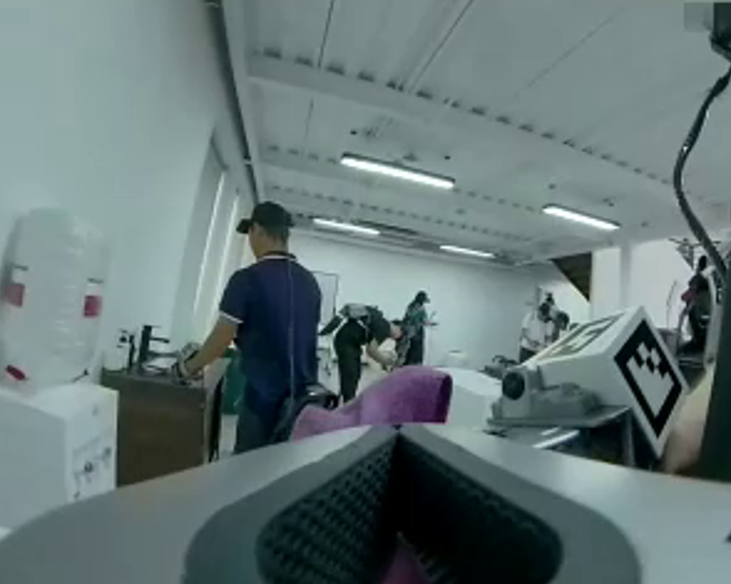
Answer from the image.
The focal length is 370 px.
Query: Which object lies further away from the lens, the spot at [727, 219] or the spot at [297, 31]?
Result: The spot at [727, 219]
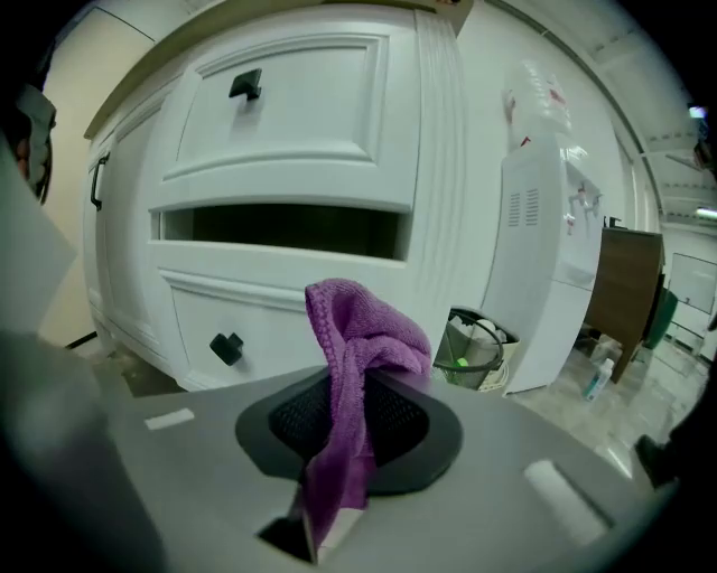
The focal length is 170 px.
Query: Which object lies further away from the lens, the spot at [380, 398] or the wastebasket @ [475, 349]?
Result: The wastebasket @ [475, 349]
